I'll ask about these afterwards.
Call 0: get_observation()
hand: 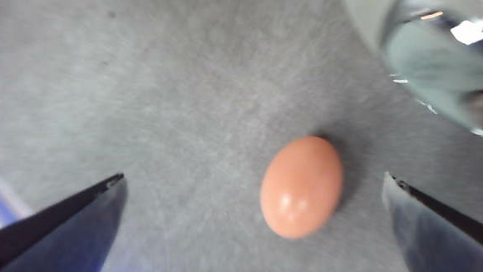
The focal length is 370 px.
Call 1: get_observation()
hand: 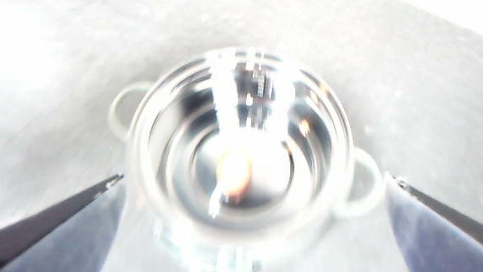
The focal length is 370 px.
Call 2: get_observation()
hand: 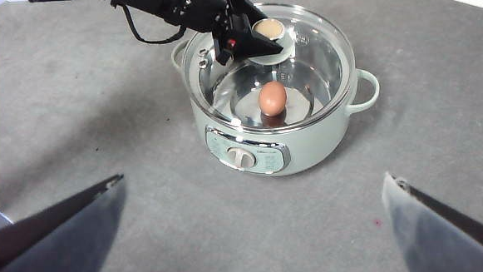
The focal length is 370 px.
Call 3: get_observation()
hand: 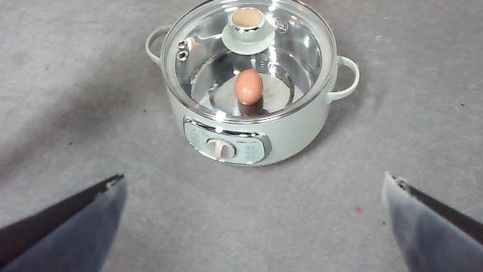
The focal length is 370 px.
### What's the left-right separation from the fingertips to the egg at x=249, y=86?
Left: 1.9cm.

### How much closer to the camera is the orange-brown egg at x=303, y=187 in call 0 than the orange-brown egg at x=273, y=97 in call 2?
34.9cm.

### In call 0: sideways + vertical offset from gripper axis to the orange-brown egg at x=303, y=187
Right: 2.2cm, down: 4.0cm.

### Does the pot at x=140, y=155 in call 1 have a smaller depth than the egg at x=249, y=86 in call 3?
Yep.

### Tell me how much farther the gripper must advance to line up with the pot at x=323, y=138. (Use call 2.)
34.4cm.

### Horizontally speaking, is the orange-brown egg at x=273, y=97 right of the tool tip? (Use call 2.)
Yep.

